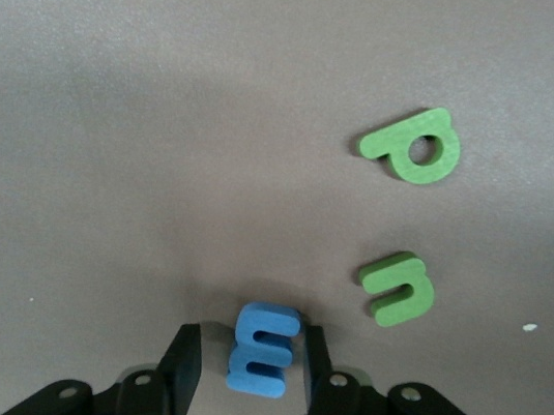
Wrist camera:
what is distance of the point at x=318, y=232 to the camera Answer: 0.151m
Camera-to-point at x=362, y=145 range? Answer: 0.137m
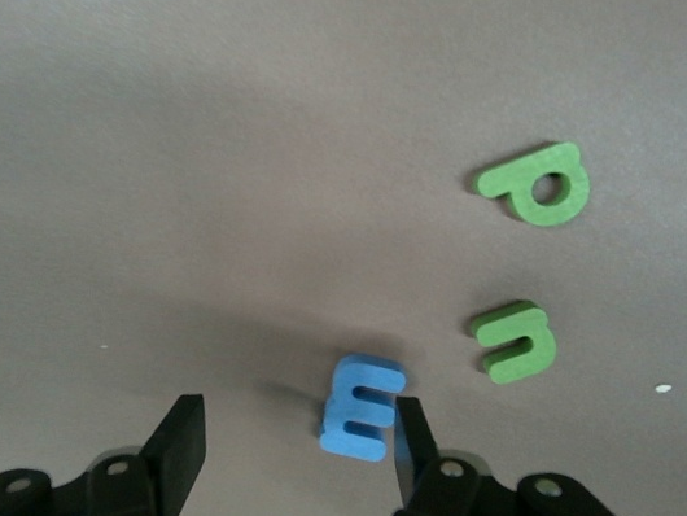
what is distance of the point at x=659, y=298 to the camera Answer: 0.172m
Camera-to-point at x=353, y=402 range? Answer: 0.175m
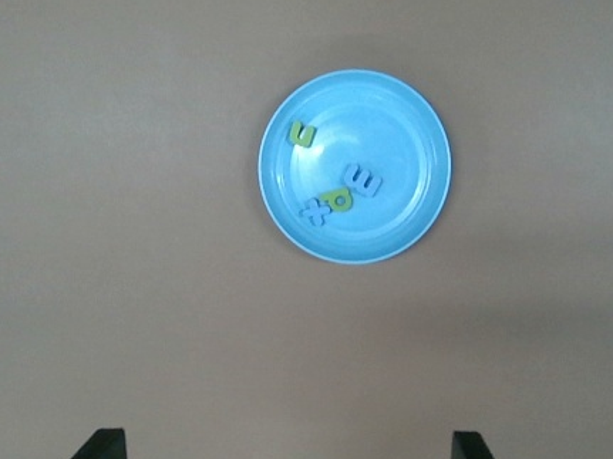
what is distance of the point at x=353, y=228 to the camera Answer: 0.600m
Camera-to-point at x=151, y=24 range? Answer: 0.597m
